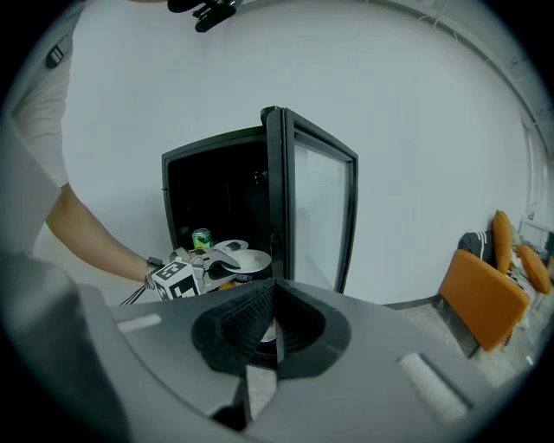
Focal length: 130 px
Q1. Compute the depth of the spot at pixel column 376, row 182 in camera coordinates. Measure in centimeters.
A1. Roughly 57.2 centimeters.

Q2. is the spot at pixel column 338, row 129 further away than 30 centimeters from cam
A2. Yes.

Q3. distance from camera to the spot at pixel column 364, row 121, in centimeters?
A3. Roughly 50.6 centimeters.

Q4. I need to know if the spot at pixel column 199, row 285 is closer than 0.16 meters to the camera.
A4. No.

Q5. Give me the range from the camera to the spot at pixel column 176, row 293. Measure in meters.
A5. Roughly 0.175 meters.

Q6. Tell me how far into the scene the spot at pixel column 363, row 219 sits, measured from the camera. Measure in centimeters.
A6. Roughly 63.7 centimeters.

